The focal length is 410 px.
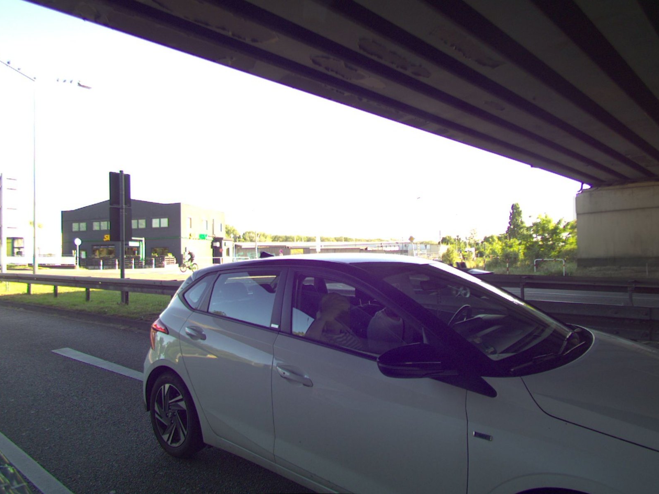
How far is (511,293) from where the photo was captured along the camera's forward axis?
103 inches

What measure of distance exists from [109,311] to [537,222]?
5147 centimetres

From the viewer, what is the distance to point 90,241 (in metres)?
50.2

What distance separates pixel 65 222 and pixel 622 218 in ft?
188

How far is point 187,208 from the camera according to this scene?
48183 millimetres

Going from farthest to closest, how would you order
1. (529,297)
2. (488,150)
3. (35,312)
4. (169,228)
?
1. (169,228)
2. (488,150)
3. (35,312)
4. (529,297)

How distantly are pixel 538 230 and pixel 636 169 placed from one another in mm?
34429

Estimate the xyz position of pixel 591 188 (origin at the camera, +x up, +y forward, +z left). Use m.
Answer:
(2.96, 21.99, -13.58)

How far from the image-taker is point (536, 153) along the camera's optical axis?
1713cm

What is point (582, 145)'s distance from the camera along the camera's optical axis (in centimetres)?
1463

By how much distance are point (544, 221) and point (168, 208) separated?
44365mm

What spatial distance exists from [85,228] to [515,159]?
168 ft

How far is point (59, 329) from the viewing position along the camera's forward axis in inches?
322

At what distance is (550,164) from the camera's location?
17410mm

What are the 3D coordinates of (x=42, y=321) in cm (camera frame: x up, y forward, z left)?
(-165, 907, 655)

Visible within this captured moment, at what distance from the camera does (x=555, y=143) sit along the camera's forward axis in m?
15.9

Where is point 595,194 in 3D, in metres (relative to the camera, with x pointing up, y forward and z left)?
(2.63, 21.71, -13.59)

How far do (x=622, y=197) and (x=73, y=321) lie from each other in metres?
23.8

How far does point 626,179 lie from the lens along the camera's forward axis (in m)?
21.4

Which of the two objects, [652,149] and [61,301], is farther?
[652,149]

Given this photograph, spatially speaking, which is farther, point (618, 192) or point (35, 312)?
point (618, 192)

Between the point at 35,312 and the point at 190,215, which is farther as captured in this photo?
the point at 190,215

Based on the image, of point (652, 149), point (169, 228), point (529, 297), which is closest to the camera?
point (529, 297)
